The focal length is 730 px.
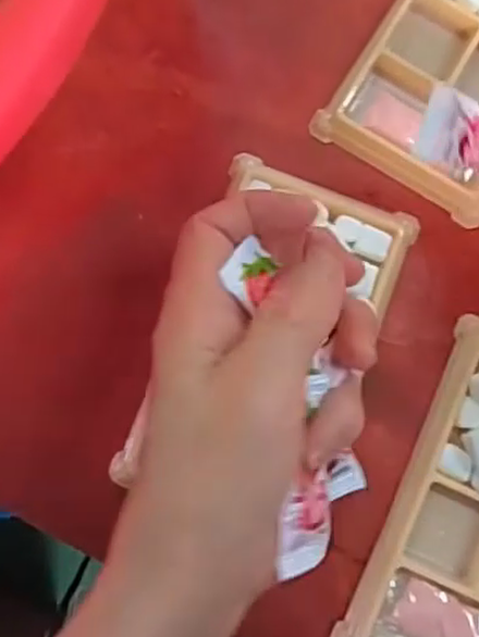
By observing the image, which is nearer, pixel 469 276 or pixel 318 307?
pixel 318 307

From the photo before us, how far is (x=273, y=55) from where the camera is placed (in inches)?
12.03

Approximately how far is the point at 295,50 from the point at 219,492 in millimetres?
196

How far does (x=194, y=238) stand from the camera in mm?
232

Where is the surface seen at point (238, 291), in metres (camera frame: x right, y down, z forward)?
(0.000, -0.009, 0.231)

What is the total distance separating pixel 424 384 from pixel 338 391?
0.264 ft

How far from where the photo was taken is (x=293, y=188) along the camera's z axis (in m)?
0.295

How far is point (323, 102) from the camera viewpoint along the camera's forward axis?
0.997 feet

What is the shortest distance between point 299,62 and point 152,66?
0.063 m

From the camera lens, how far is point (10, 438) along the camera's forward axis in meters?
0.301

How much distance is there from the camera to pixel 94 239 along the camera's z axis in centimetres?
30.1

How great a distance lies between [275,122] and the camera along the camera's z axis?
303mm

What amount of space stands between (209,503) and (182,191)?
0.484 feet

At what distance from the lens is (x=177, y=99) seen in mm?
303

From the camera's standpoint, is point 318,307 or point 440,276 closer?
point 318,307

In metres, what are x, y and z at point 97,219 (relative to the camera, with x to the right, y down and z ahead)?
(-0.058, -0.041, 0.300)

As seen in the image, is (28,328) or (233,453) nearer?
(233,453)

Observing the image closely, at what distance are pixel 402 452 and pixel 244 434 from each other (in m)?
0.123

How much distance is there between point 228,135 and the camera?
303 mm

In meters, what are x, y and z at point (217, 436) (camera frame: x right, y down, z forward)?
(-0.006, 0.031, 0.199)

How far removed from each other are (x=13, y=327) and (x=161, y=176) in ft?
0.282
